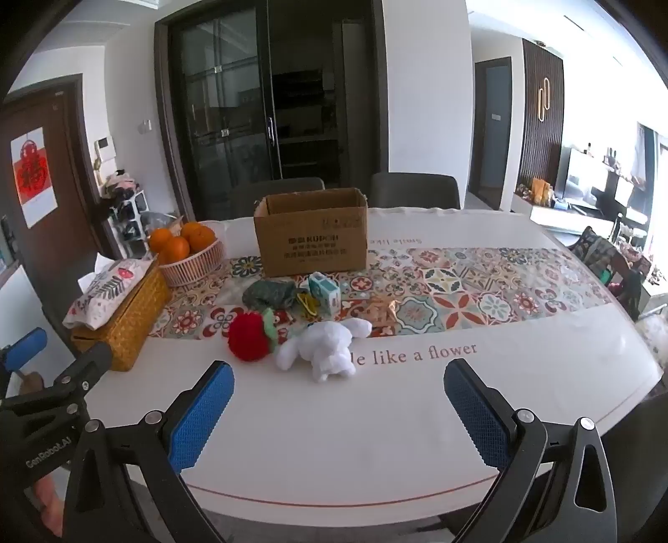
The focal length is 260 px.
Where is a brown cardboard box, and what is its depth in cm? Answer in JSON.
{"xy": [304, 232], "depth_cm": 51.3}
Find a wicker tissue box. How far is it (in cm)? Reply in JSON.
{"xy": [126, 332], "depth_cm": 37.0}
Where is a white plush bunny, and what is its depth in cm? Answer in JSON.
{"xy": [323, 343], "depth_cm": 35.3}
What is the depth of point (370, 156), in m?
1.707
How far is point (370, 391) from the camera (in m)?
0.348
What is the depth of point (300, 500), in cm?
22.7
